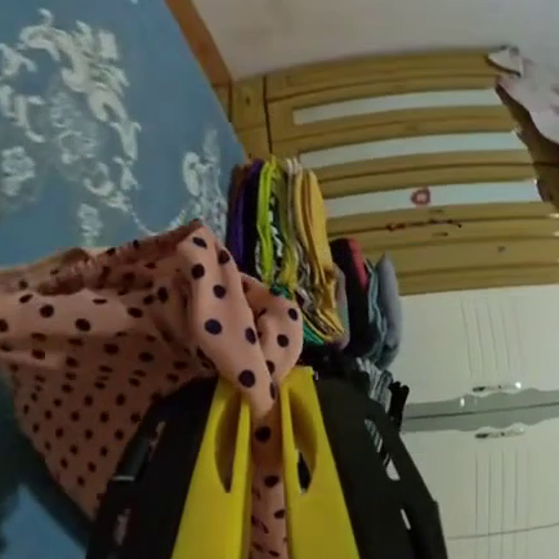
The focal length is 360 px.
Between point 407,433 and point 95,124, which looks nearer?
point 95,124

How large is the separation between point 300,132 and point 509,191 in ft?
4.455

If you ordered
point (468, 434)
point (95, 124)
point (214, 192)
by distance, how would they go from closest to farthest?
point (95, 124) → point (214, 192) → point (468, 434)

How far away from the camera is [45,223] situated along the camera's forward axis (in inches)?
14.34

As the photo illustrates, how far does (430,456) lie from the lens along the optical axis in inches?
56.56

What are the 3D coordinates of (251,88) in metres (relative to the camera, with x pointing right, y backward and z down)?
(-0.199, -2.696, -1.501)

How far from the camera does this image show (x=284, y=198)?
948 millimetres

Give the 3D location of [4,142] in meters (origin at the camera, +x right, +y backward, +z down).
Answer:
(-0.281, -0.314, -0.165)

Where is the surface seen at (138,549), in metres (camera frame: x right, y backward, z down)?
(-0.029, -0.055, 0.053)

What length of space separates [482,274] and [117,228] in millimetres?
1793

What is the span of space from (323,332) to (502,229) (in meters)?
1.442

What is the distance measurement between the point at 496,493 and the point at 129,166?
72.41 inches

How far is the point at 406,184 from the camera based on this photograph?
2.083 metres

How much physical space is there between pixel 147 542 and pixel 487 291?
191.5cm

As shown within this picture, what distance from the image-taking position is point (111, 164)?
0.503m

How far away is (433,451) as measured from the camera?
144.2cm

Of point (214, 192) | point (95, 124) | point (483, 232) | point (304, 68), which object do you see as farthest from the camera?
point (304, 68)

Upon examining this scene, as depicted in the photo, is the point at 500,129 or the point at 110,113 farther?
the point at 500,129

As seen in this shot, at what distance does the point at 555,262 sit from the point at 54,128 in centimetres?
218.9

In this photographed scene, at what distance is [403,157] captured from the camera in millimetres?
2162

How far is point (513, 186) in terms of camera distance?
1.927m

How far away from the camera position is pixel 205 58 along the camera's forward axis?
2.561 metres

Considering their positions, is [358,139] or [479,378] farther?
[358,139]
